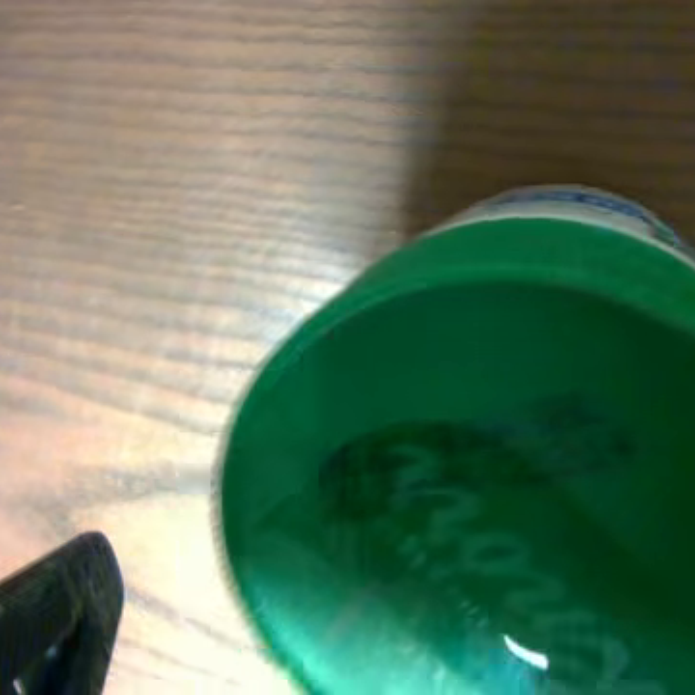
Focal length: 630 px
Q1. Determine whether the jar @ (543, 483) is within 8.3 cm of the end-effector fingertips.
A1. Yes

